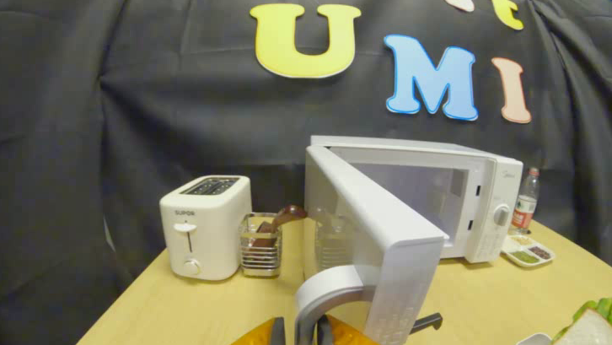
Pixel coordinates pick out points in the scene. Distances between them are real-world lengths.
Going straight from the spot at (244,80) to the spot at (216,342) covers 28.1 in.
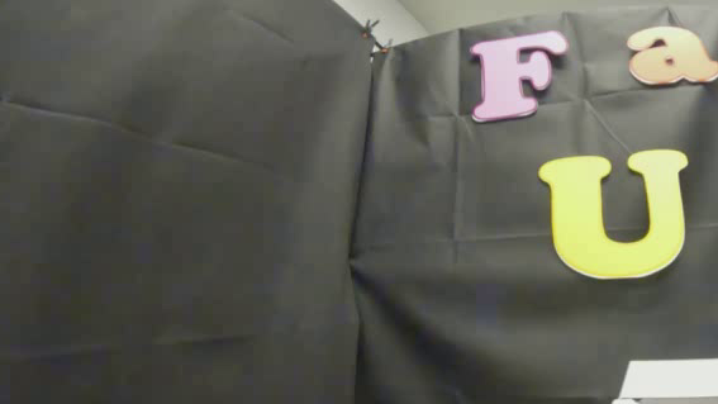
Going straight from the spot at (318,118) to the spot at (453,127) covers 14.4 in.
